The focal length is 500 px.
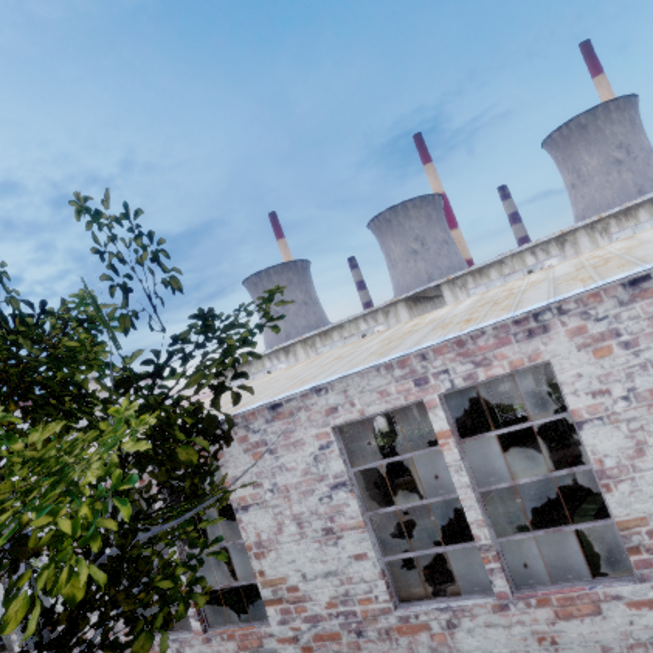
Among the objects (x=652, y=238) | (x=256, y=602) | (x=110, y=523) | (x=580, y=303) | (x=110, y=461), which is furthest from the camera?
(x=256, y=602)

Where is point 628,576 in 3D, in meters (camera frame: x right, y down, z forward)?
(4.15, 3.42, 6.68)

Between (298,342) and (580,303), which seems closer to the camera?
(580,303)

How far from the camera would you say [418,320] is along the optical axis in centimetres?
1266

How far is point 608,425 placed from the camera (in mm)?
6513

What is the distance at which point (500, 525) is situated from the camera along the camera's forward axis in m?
8.22

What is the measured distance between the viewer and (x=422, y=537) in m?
13.6

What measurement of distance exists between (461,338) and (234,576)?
12.7 m

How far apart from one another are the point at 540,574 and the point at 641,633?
187 centimetres

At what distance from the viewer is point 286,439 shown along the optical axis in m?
8.92

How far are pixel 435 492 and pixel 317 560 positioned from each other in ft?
29.4

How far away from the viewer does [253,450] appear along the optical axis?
30.4 feet

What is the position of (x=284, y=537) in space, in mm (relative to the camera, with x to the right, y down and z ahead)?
(-723, 3796, 9098)

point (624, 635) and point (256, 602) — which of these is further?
point (256, 602)

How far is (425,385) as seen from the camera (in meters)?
7.65

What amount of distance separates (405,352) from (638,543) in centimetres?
400

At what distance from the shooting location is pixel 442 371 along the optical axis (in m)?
7.51

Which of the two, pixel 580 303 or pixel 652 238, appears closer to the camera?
pixel 580 303

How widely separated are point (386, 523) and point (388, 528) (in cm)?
11

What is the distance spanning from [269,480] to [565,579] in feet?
18.9

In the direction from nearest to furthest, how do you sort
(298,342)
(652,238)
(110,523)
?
(110,523), (652,238), (298,342)

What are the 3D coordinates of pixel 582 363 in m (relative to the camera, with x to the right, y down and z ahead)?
(3.50, 0.51, 6.60)

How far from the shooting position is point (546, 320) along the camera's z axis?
6.76 m
